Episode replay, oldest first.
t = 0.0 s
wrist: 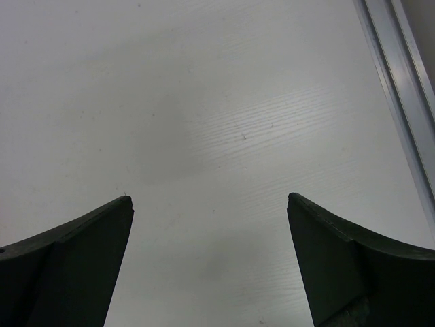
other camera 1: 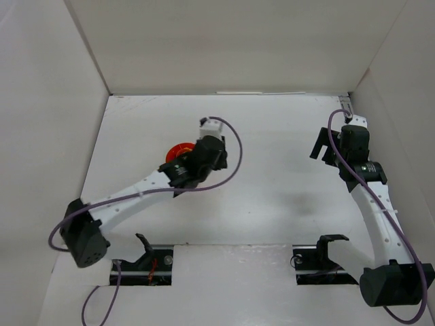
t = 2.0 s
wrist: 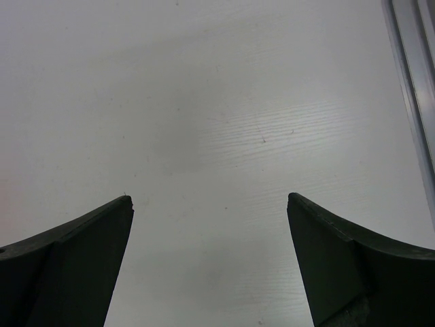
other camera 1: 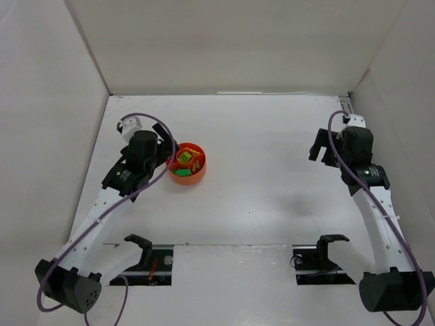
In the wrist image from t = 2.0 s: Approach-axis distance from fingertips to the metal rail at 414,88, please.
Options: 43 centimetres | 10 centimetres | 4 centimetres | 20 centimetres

20 centimetres

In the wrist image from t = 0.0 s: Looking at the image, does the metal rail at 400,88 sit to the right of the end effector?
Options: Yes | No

Yes

